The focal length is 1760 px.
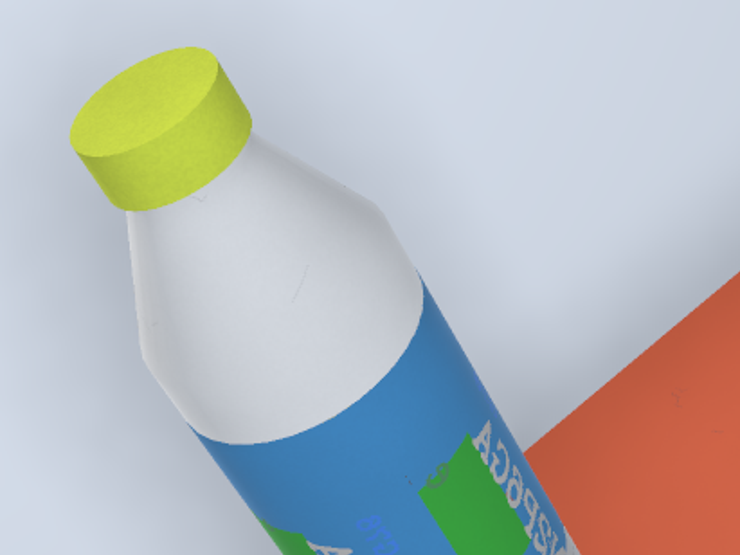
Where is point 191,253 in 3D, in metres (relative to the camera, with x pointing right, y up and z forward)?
(-0.032, 0.004, 0.314)

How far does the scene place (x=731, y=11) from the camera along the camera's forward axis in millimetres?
413

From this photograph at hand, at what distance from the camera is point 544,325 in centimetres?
42.0

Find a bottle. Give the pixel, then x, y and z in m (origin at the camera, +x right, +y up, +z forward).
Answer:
[326, 381], at (-0.008, -0.019, 0.321)

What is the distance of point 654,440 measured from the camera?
0.415 metres

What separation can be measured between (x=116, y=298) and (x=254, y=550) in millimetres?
76

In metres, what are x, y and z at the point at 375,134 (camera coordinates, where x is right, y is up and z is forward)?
(0.001, 0.031, 0.378)

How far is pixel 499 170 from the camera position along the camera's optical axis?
39.7cm

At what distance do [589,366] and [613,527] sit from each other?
4.7 cm

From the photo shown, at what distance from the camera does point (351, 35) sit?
36.6 cm

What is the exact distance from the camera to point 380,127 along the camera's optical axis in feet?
1.239

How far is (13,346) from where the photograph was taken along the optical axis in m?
0.355

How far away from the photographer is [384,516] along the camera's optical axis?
34.1 centimetres
